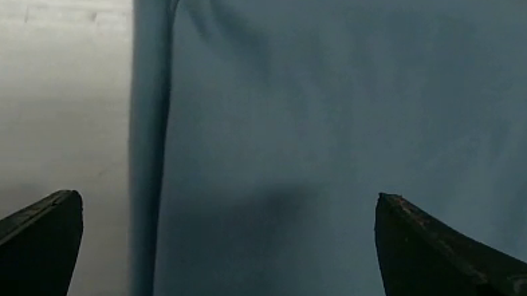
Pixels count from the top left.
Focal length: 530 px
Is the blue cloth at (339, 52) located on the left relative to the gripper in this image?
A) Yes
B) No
B)
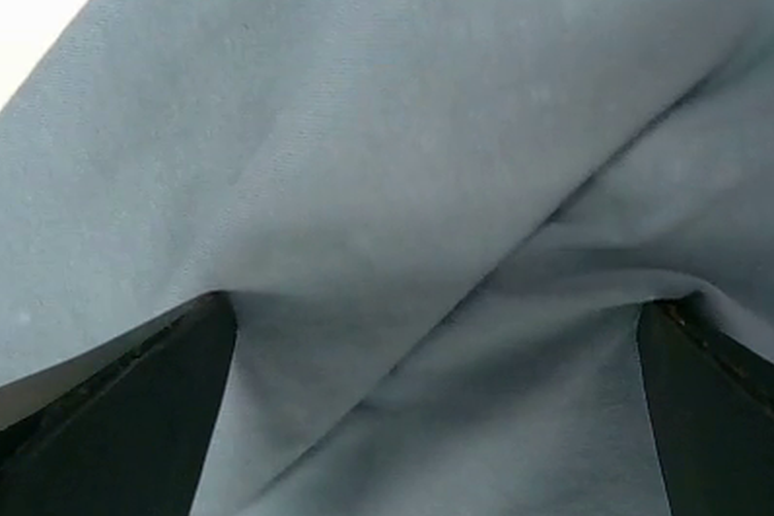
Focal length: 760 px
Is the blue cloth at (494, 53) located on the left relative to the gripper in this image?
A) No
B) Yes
A)
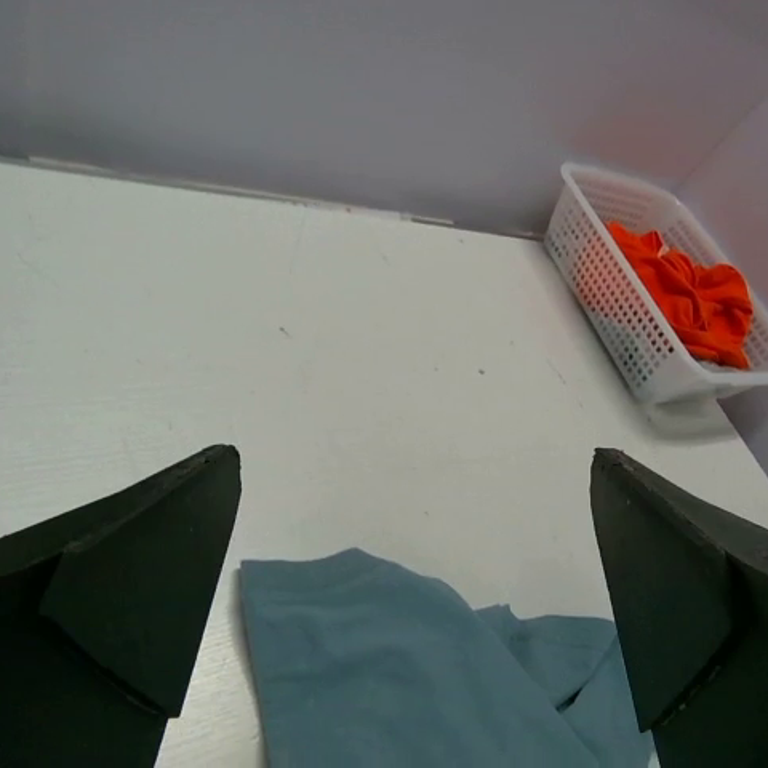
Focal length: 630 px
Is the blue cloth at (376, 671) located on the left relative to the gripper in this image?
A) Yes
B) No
A)
